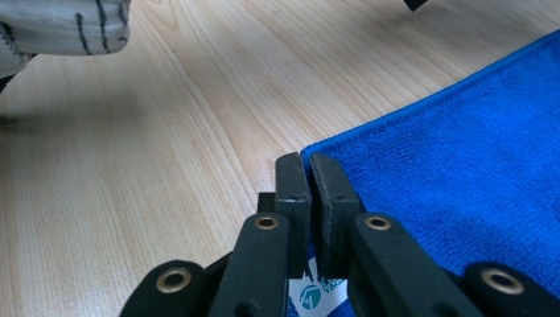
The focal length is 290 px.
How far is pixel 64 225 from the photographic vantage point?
13.4cm

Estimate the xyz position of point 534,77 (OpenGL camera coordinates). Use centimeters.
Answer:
(14.7, 4.7, -16.5)

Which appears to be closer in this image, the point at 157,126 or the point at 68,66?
the point at 157,126

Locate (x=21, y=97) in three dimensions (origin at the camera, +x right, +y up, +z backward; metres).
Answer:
(-0.165, 0.039, -0.183)

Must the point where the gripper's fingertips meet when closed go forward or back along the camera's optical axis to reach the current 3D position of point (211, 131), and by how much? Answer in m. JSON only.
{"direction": "forward", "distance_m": 0.047}

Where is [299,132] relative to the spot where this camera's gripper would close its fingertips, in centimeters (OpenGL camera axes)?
(0.2, 2.0, -4.3)

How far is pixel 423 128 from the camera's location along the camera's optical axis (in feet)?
0.469

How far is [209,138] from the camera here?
0.157 metres

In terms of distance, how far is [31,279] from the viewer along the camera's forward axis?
12.2 cm

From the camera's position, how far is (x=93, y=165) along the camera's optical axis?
0.151 metres

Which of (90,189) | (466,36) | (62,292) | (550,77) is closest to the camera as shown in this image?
(62,292)

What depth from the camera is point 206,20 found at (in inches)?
8.47

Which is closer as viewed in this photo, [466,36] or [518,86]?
[518,86]

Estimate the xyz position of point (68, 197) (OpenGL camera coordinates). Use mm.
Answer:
(-105, -20, -142)

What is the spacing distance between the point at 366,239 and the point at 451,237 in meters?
0.057

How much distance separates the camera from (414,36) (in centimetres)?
19.2

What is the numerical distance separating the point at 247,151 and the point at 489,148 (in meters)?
0.115

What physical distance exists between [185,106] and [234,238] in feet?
0.285

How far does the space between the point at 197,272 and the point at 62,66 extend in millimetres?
211

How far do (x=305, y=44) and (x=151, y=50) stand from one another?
10.8cm

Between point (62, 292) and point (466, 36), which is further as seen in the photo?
point (466, 36)

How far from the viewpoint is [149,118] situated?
167 millimetres

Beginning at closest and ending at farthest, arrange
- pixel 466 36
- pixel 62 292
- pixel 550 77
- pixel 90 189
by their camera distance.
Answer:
pixel 62 292 → pixel 90 189 → pixel 550 77 → pixel 466 36

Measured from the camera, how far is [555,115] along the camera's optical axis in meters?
0.143

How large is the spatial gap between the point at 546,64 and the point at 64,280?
277 millimetres

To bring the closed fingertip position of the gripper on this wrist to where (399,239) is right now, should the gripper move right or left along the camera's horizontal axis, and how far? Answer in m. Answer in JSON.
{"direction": "right", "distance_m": 0.018}

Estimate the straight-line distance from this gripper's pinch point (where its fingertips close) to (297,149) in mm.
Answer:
39
